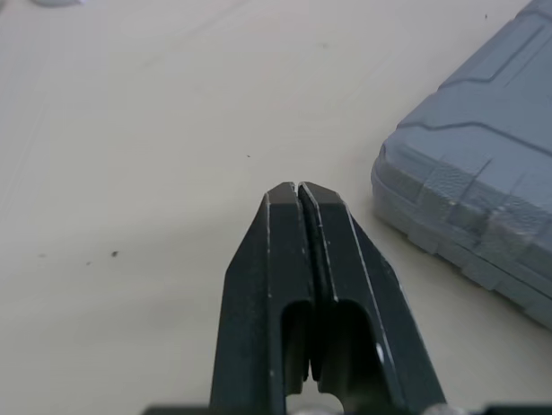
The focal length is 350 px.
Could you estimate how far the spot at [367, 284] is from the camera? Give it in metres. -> 0.06 metres from the camera.
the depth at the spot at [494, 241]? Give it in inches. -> 4 inches.
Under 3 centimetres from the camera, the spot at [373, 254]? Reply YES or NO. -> NO.
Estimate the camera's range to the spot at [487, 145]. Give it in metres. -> Around 0.12 metres.
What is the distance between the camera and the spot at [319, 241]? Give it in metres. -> The camera is 0.07 metres from the spot at [319, 241].
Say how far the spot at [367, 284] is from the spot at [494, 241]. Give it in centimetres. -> Straight line: 8 centimetres.
